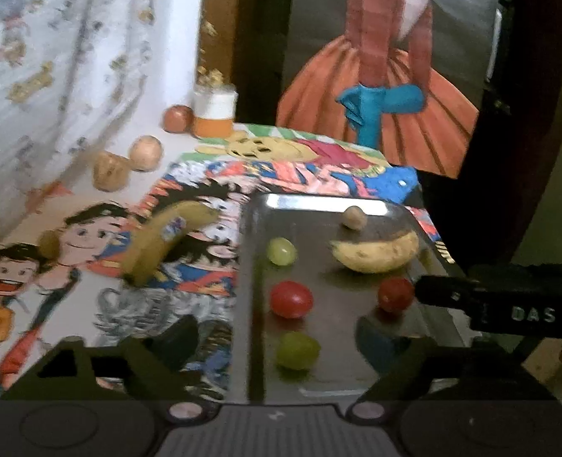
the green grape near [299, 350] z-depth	0.181 m.
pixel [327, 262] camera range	0.294 m.
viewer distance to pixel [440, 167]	0.876 m.
